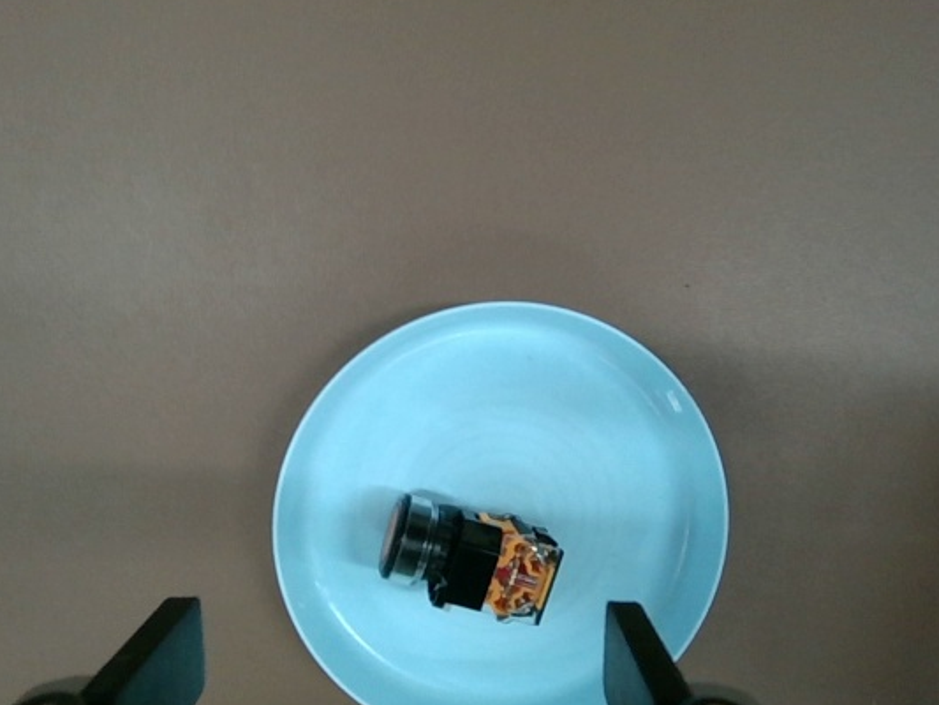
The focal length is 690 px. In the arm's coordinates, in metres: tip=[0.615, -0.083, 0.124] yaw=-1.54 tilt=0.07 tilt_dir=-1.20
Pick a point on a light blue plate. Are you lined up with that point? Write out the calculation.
Light blue plate: at (529, 411)
Spot straight below the gripper: (402, 524)
Offset right in the picture ≈ 0.055 m
Offset up in the picture ≈ 0.039 m
Picture right, in the arm's axes = (cos(yaw), sin(yaw)) = (cos(-1.54), sin(-1.54)) = (0.031, -1.000)
Picture up, in the arm's axes = (-sin(yaw), cos(yaw)) = (1.000, 0.031)
Move = offset right × picture right + offset up × picture up = 0.055 × (0.031, -1.000) + 0.039 × (1.000, 0.031) = (0.041, -0.054) m
Target = tip + move = (0.615, -0.083) + (0.041, -0.054) = (0.656, -0.137) m
Distance to move = √(0.041² + (-0.054)²) = 0.068 m
Lined up (within 0.02 m)? 0.068 ≥ 0.02, so no
